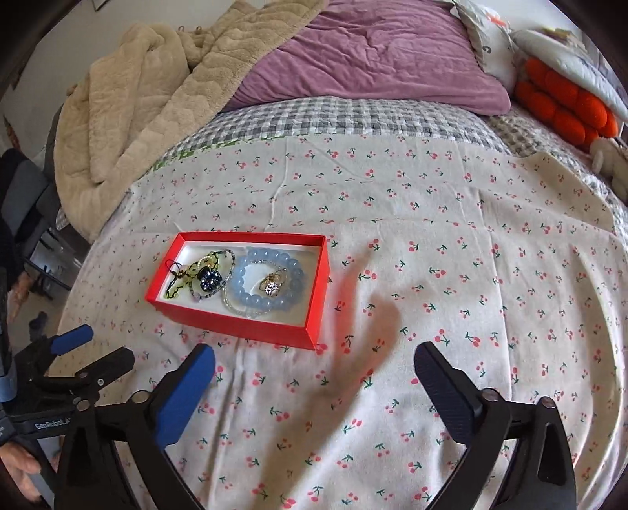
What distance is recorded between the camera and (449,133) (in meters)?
0.326

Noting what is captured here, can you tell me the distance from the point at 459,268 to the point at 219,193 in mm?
350

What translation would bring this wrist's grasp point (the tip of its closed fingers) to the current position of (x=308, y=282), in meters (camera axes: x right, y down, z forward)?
(-0.007, -0.031, 0.082)

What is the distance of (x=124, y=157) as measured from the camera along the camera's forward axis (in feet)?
1.412

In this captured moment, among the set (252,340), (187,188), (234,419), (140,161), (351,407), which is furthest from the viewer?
(140,161)

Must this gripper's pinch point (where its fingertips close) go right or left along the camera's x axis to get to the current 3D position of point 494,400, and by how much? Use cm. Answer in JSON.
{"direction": "right", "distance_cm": 6.0}

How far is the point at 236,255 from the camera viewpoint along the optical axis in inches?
9.51

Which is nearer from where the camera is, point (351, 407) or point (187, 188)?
point (351, 407)

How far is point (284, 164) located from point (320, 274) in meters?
0.237

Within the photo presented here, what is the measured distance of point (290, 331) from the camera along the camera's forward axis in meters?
0.180

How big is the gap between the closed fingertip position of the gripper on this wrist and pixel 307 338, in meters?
0.063

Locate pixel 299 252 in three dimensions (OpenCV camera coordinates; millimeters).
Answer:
(-15, -23, 229)

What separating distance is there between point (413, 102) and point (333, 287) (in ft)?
1.631

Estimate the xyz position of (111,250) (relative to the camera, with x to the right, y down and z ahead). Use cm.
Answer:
(-40.2, -5.1, 34.9)

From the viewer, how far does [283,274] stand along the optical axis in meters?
0.224

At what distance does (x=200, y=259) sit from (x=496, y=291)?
1.077 ft

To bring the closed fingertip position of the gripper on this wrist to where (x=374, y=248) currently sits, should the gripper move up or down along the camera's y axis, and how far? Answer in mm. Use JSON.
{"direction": "up", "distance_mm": 66}

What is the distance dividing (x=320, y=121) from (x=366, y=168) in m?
0.139

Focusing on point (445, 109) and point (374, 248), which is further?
point (445, 109)

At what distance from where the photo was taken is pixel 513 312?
7.68 inches

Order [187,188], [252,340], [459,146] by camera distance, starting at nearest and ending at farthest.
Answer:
1. [252,340]
2. [459,146]
3. [187,188]

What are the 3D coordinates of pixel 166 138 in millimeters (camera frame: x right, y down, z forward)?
(-366, -338, 442)

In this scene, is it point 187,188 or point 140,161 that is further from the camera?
point 140,161

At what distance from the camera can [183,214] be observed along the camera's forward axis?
326mm

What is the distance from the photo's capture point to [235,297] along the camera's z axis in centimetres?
21.6

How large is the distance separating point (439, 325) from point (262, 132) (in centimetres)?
41.2

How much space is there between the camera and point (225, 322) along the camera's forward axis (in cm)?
19.9
